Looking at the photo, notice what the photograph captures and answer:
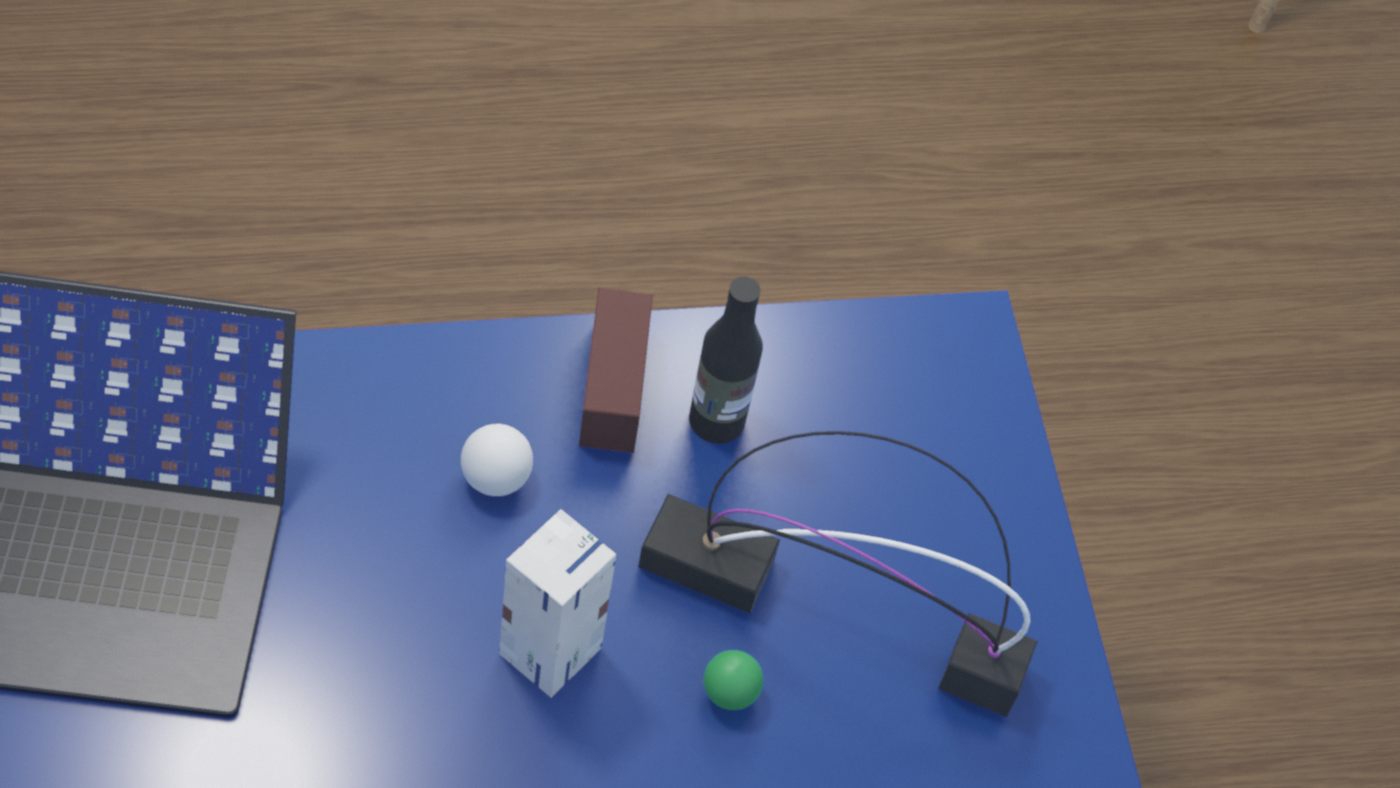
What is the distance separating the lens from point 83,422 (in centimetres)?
215.3

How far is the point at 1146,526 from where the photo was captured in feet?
10.292

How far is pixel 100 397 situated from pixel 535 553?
0.476 meters

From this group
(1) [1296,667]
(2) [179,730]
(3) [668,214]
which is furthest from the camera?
(3) [668,214]

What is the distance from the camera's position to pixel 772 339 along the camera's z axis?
2380 mm

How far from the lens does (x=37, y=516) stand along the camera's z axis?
215.4 cm

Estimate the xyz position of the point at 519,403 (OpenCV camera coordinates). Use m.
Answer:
(-0.187, 0.010, 2.300)

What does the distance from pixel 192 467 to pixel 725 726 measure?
577mm

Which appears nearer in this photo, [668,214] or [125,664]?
[125,664]

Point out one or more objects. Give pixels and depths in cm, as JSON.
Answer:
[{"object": "bottle", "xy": [728, 367], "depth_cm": 218.4}]

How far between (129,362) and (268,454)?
6.24 inches

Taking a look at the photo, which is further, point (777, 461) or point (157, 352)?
point (777, 461)

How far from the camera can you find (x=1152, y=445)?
3214mm

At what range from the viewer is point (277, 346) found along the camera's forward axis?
6.940ft

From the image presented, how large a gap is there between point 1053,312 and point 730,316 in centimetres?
128.6

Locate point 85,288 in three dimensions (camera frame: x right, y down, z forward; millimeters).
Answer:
(-578, -99, 2094)

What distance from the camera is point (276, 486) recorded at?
2180mm

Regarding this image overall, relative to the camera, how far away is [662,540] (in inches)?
85.72
